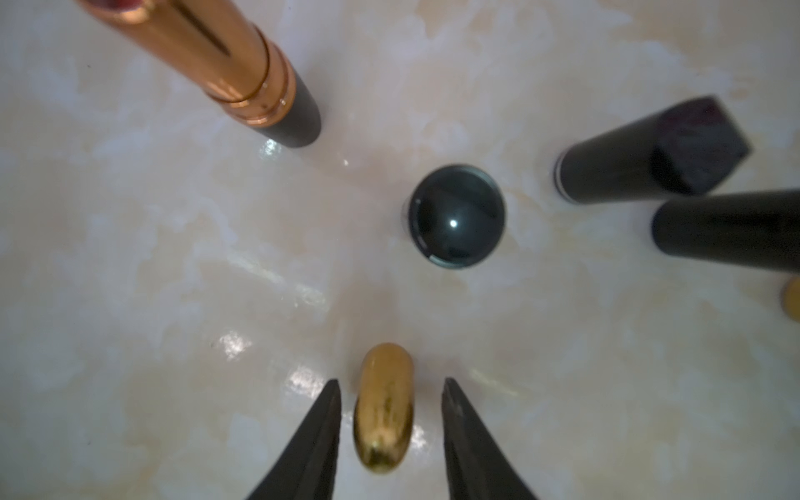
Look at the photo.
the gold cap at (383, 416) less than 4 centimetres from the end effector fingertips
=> yes
